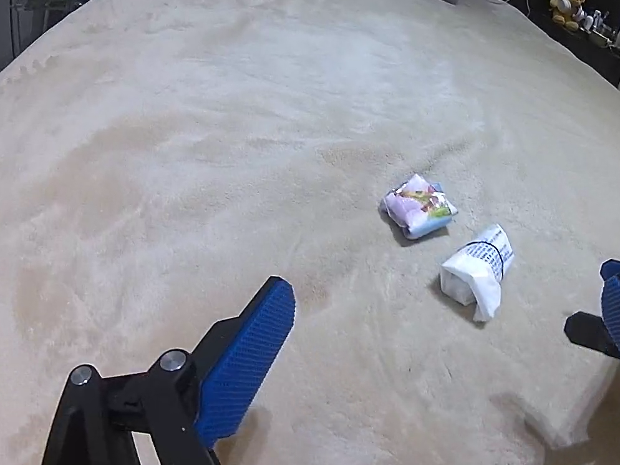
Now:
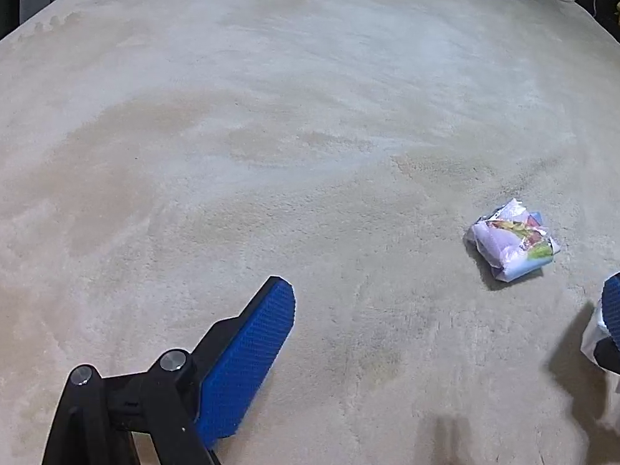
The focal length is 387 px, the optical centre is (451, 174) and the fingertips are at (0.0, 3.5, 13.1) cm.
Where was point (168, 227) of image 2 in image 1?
[155, 211]
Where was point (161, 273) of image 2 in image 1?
[152, 243]
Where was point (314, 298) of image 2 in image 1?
[260, 251]
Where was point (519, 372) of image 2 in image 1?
[427, 306]
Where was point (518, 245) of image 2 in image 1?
[419, 208]
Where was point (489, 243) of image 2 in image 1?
[397, 208]
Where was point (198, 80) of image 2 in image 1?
[163, 105]
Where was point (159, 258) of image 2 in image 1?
[149, 233]
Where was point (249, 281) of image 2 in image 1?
[215, 242]
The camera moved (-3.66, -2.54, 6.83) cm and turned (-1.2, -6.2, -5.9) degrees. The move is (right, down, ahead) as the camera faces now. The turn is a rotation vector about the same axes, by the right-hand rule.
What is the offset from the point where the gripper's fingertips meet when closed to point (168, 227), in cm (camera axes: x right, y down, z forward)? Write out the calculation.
Same point in image 1: (155, 211)
Lens distortion: too large to triangulate
Estimated depth ≈ 15.6 cm
Right of the camera ≈ -14.3 cm
Down from the camera ≈ 2.7 cm
Offset = (right, down, depth) - fingertips = (-14.3, 2.7, 15.6) - (0.0, 3.5, 13.1) = (-14.3, -0.8, 2.5) cm
Between the fingers? no
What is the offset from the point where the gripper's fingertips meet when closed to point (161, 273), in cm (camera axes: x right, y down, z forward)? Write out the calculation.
Same point in image 1: (152, 243)
Lens distortion: too large to triangulate
Estimated depth ≈ 13.7 cm
Right of the camera ≈ -13.4 cm
Down from the camera ≈ 4.6 cm
Offset = (right, down, depth) - fingertips = (-13.4, 4.6, 13.7) - (0.0, 3.5, 13.1) = (-13.4, 1.1, 0.6) cm
Between the fingers? no
